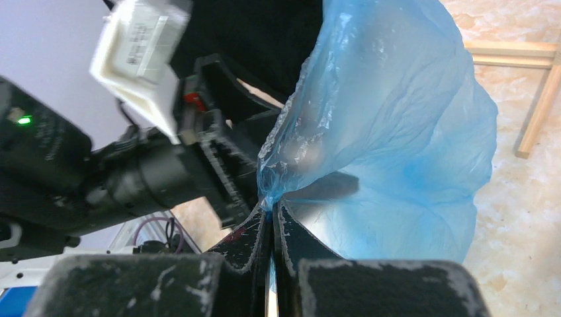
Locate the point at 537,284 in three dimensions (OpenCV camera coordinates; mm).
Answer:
(291, 141, 321)

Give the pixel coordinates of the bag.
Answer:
[397,146]

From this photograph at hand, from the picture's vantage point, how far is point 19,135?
13.3cm

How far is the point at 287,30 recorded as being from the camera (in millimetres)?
580

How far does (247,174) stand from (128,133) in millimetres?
96

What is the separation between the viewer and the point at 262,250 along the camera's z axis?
8.4cm

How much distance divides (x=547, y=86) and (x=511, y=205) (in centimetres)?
15.9

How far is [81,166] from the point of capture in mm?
168

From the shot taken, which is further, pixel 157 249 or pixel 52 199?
pixel 157 249

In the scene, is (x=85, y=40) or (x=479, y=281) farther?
(x=85, y=40)

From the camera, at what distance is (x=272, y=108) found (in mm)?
229

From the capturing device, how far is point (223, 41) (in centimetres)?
43.9

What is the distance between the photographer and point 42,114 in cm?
14.4

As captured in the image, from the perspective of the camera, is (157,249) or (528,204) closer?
(528,204)

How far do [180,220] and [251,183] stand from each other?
0.577 meters

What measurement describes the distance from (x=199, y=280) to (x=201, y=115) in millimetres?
143

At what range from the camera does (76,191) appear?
0.176 m

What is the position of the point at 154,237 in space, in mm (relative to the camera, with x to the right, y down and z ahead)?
(-312, 190, 703)
